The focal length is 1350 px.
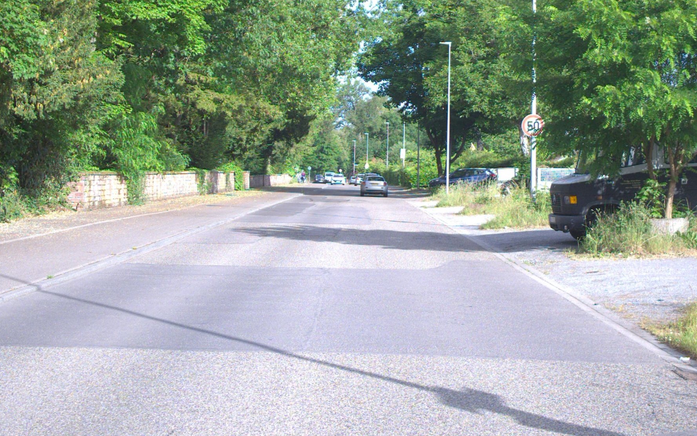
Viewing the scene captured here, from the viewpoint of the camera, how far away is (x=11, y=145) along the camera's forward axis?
108 ft

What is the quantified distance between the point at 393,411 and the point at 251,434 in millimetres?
1183

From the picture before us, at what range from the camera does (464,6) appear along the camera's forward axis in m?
73.5

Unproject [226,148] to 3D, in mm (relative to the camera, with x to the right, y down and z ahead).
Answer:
(-7085, -3996, 78204)

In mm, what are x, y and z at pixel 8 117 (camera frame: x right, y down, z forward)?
(-6990, -2055, 27626)

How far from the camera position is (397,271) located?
19.2m

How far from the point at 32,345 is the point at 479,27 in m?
64.8

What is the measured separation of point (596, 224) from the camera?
25949 mm

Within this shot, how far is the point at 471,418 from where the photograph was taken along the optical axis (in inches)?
325

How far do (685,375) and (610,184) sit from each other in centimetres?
1548

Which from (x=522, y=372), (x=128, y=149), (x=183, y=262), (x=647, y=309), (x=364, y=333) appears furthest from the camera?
(x=128, y=149)

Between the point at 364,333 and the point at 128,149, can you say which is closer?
the point at 364,333

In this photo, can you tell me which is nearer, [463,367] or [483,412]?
[483,412]

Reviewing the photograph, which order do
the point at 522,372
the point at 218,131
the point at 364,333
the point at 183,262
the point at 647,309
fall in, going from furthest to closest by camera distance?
1. the point at 218,131
2. the point at 183,262
3. the point at 647,309
4. the point at 364,333
5. the point at 522,372

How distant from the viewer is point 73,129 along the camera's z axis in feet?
118

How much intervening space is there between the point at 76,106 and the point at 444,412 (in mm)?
23451

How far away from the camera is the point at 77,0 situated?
99.5 feet

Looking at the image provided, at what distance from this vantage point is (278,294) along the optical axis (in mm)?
15345

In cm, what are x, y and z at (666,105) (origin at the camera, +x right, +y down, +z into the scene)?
(507, -177, 2149)

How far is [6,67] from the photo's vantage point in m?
25.8

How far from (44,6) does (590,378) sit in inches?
716

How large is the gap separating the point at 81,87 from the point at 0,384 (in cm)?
1863
